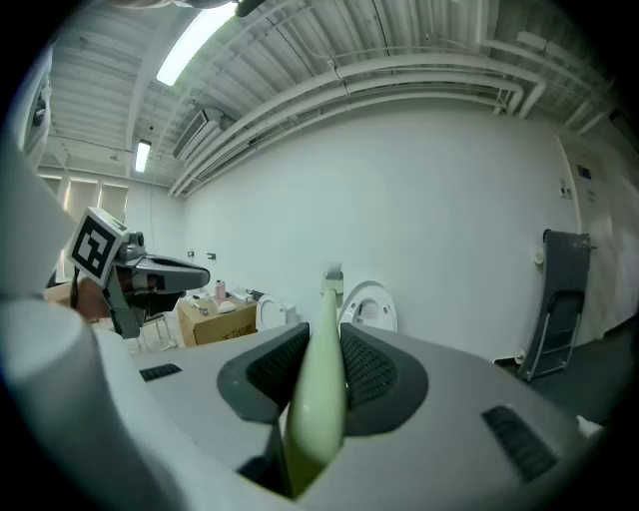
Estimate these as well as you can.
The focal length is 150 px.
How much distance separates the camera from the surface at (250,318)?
1.40 metres

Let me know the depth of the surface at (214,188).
2.48 metres

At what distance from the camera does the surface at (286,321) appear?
1.22 metres

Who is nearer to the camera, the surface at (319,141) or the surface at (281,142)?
the surface at (319,141)

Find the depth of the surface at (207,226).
2.54 metres

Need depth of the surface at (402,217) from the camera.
1.04 metres

